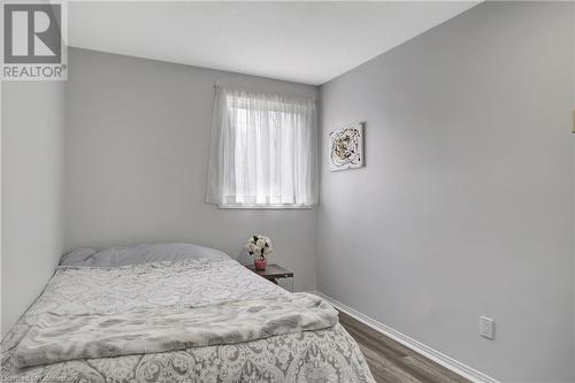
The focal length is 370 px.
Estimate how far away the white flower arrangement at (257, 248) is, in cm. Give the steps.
Endpoints: (246, 246), (272, 246)
Physical size ≈ 26.3 cm
Size in the image = 272 − 246 = 26 px
Depth = focal length × physical size ÷ size in the image = 370 × 26.3 ÷ 26 = 374.3 cm
